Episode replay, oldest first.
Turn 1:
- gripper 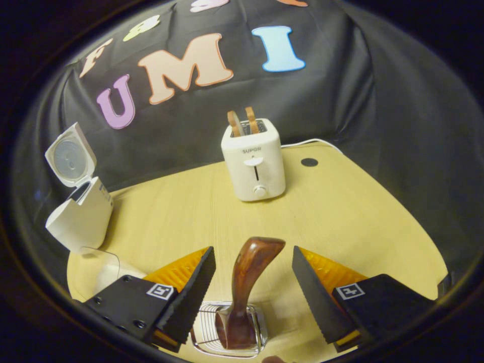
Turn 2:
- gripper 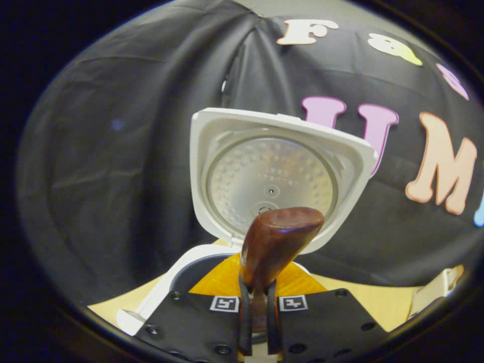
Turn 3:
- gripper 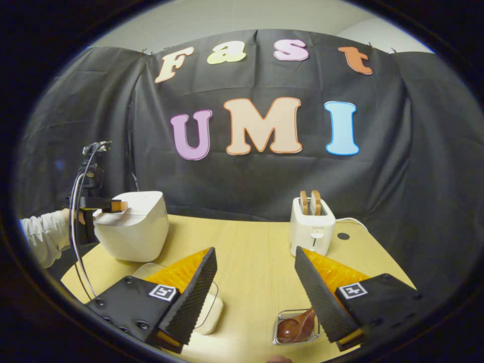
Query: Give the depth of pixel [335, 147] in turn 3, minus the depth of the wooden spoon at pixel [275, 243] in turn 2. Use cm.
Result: 60.0
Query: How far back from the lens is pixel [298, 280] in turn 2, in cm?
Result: 8.3
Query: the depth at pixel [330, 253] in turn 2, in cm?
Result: 45.2
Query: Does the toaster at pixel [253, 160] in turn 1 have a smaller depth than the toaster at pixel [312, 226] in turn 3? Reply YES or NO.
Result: YES
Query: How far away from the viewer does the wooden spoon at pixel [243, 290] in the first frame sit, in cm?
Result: 11.9
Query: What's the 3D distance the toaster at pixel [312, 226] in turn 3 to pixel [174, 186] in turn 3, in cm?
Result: 79.6
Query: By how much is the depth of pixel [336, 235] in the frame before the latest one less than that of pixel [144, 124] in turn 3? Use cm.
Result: 39.6
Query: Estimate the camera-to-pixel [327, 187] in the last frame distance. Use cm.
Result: 70.3
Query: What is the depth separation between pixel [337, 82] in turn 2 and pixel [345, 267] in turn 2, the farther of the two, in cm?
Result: 6.9
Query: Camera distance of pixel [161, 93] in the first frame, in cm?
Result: 52.5
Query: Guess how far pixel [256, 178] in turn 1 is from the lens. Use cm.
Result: 34.9
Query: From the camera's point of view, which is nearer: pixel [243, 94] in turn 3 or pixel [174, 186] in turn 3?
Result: pixel [243, 94] in turn 3
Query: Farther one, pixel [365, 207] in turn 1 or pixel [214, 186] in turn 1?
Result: pixel [214, 186] in turn 1
